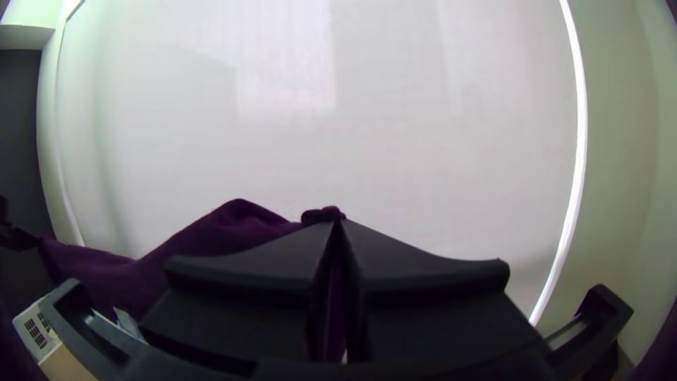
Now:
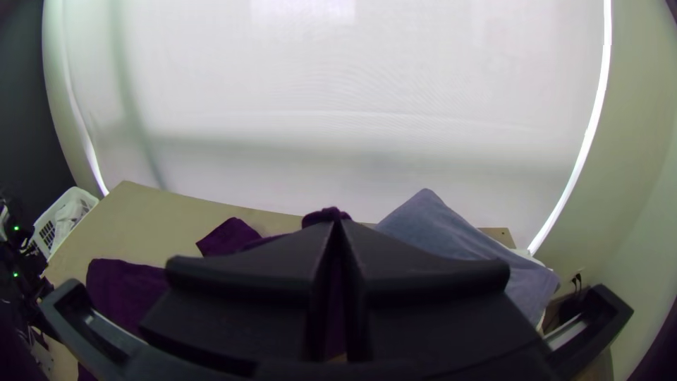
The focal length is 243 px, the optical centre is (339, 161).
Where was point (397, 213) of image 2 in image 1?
hidden
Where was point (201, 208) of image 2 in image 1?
hidden
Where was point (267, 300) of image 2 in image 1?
on the gripper
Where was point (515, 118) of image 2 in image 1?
[493, 240]
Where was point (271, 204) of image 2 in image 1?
hidden
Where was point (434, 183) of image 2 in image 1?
hidden
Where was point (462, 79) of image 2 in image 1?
[438, 222]
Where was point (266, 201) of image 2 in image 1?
hidden
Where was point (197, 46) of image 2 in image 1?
[182, 196]
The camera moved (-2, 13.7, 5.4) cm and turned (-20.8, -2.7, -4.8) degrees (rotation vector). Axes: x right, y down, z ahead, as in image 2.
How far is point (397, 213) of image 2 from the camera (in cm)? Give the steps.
Same point in image 1: hidden, so can't triangulate
Depth ~ 39.8 cm
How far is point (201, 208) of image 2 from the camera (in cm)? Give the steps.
Same point in image 1: hidden, so can't triangulate
Depth ~ 54.0 cm
